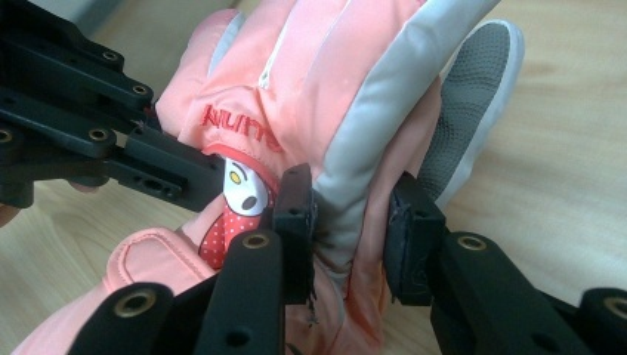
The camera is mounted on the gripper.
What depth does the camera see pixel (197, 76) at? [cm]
That's 9.7 centimeters.
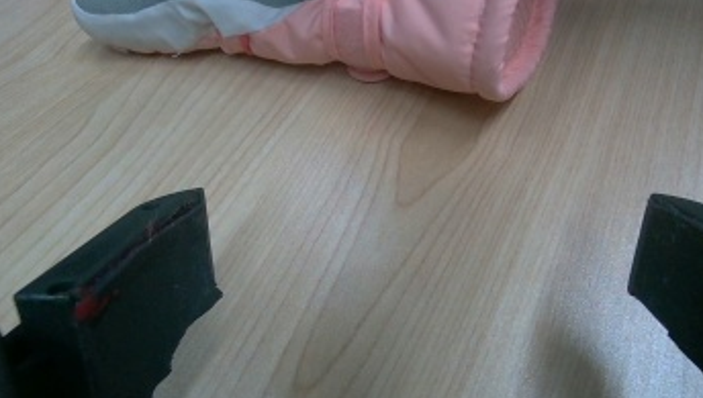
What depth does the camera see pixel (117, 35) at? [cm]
That's 18.9 centimeters.
